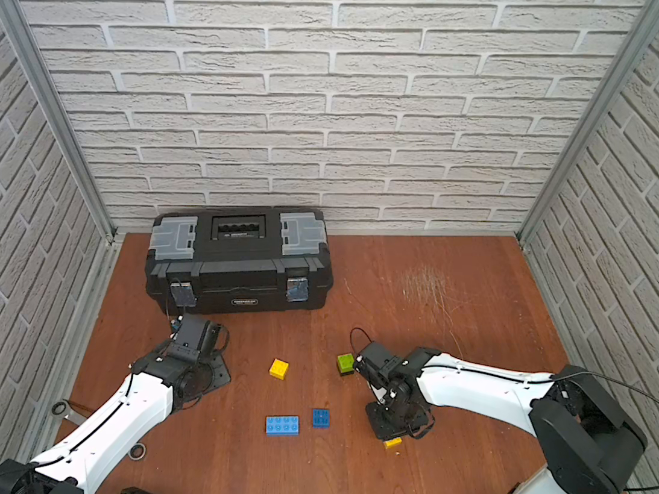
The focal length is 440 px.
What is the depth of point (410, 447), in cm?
86.4
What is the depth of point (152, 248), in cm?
95.0
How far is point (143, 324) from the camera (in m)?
1.04
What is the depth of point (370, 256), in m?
1.19
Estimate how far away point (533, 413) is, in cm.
47.3
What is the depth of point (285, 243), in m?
0.97
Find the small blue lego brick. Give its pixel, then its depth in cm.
(321, 418), 88.2 cm
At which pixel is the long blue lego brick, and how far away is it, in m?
(277, 426), 0.872 m
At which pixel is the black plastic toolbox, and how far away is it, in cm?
(235, 261), 93.4 cm
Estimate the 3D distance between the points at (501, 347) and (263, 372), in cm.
55.2
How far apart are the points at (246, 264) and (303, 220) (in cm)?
17.8
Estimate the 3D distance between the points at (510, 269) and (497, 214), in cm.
17.0
